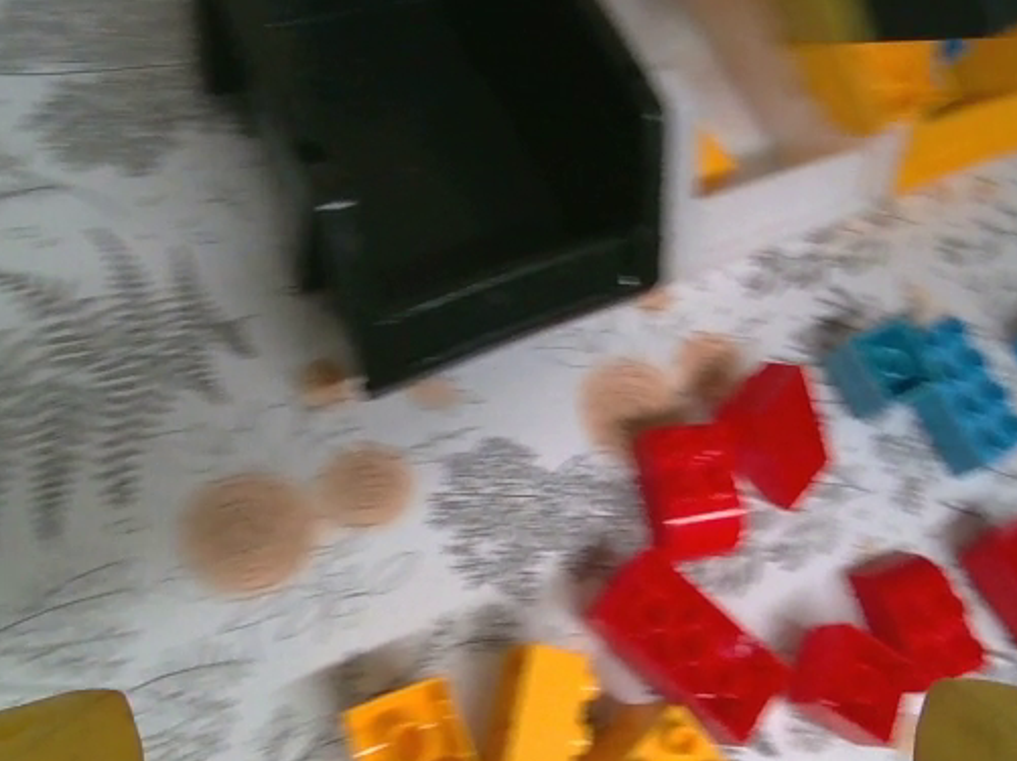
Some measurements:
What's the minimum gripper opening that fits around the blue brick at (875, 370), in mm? Around 39 mm, I'd say.
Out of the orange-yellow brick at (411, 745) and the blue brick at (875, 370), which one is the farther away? I think the blue brick.
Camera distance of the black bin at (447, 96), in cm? The black bin at (447, 96) sits about 32.7 cm away.
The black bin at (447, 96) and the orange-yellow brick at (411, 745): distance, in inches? Approximately 9.9 in.
